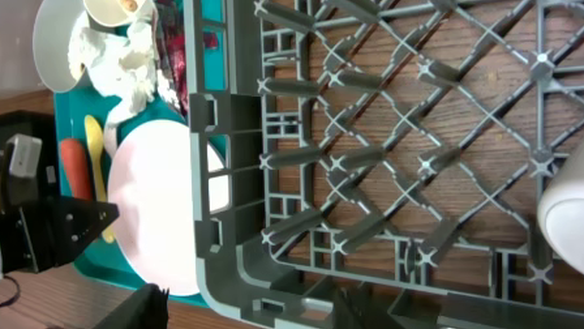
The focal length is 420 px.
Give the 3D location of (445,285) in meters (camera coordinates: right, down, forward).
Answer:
(0.111, 0.088, 0.324)

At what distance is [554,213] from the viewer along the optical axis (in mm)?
201

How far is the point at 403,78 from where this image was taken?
32.5cm

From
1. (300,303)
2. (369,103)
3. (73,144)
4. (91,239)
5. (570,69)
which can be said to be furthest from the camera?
(73,144)

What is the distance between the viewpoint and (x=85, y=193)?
1.700 feet

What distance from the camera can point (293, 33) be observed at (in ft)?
1.175

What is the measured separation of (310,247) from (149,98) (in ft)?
0.766

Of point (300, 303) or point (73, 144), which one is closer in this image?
point (300, 303)

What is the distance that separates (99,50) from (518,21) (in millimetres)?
382

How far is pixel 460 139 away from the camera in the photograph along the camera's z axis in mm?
310

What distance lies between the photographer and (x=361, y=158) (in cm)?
29.4

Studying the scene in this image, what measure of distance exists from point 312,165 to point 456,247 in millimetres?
126

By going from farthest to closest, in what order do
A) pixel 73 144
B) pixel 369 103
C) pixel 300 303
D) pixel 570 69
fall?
1. pixel 73 144
2. pixel 369 103
3. pixel 300 303
4. pixel 570 69

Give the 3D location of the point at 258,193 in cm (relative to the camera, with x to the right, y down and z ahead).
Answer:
(-3.0, 2.6, 37.9)

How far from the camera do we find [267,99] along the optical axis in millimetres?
373

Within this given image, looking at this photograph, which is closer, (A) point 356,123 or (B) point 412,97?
(B) point 412,97

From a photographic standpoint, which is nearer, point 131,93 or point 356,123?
point 356,123

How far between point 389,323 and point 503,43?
266 mm

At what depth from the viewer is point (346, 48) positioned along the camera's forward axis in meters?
0.337

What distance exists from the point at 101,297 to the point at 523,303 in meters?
0.483

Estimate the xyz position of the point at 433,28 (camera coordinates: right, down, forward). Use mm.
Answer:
(100, -98, 311)

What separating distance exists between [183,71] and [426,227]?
25.5 cm

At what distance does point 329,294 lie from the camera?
1.119 ft
